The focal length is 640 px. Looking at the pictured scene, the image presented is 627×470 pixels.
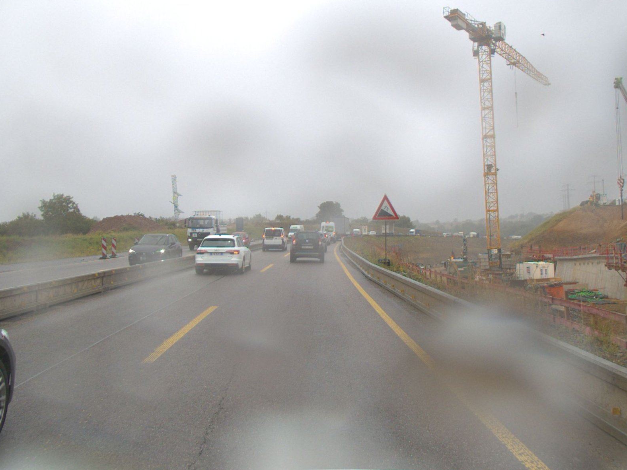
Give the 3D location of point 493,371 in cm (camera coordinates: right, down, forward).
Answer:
(203, 147, 726)

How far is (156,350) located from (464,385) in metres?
3.98

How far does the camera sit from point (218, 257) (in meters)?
22.6

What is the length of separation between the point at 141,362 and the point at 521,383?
4.27 meters

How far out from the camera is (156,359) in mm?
7777

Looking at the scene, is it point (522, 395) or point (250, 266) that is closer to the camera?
point (522, 395)

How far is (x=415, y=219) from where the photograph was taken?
2684 centimetres

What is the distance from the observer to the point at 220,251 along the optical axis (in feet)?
74.2

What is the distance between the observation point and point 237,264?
22407mm

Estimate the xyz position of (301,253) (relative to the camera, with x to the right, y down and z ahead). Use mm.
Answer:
(-626, 901, 32614)

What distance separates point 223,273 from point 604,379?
1823cm

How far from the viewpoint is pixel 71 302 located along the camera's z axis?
12.2 m

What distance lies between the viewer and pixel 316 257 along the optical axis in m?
33.6

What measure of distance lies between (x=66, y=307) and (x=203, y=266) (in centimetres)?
958

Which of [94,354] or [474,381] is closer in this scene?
[474,381]

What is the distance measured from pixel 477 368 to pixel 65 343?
5515mm

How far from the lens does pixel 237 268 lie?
75.1 ft

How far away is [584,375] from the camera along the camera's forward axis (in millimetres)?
5645

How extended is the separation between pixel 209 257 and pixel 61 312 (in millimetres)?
10337

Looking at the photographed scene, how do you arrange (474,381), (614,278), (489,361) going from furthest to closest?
1. (614,278)
2. (489,361)
3. (474,381)

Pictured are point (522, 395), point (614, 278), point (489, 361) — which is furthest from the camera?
point (614, 278)

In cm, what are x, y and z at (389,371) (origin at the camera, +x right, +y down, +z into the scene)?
(85, 146, 719)
